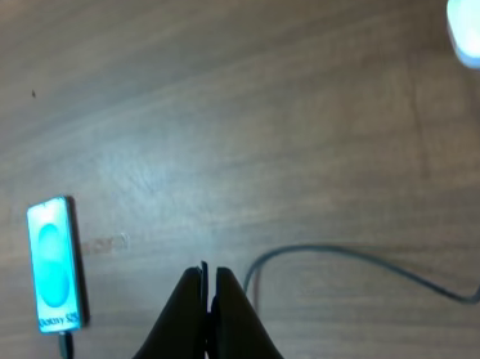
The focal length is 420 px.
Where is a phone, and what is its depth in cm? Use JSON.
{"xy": [52, 218], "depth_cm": 48.2}
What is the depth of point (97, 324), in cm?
43.6
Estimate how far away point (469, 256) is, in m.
0.288
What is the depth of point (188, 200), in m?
0.404
